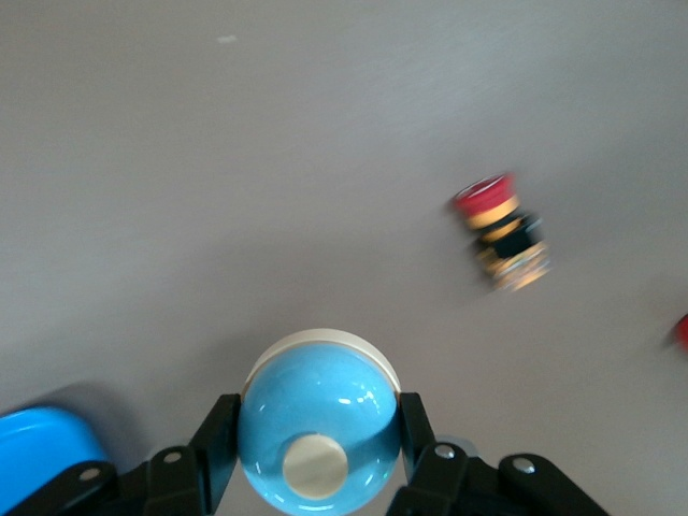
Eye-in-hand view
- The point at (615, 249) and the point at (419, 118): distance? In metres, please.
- Looks like 0.182 metres.
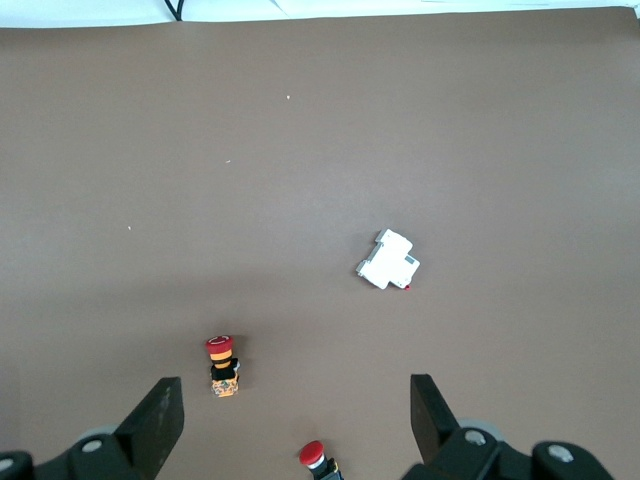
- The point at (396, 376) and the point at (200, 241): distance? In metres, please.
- Looks like 0.350 metres.
